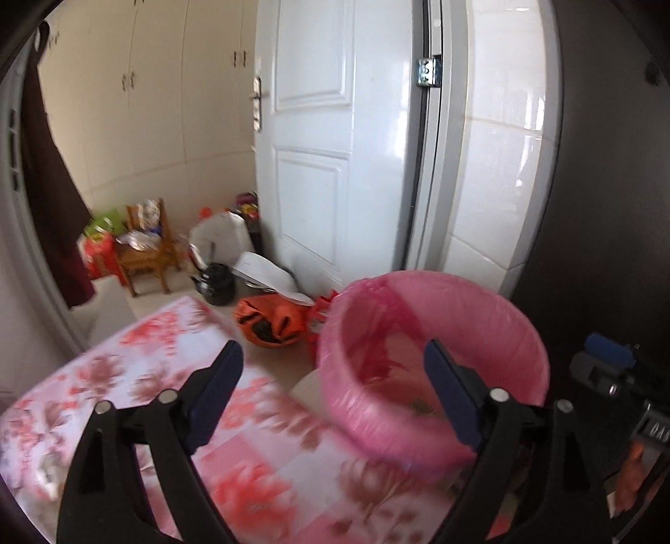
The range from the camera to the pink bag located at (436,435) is 14 centimeters.
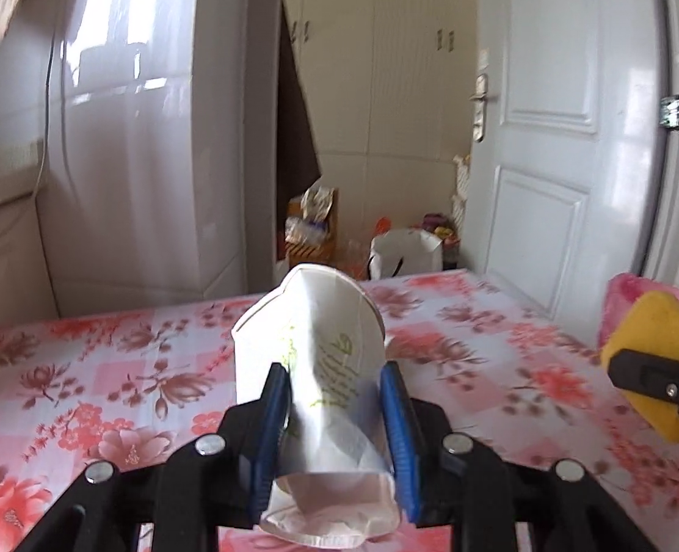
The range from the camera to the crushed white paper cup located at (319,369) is 11 centimeters.
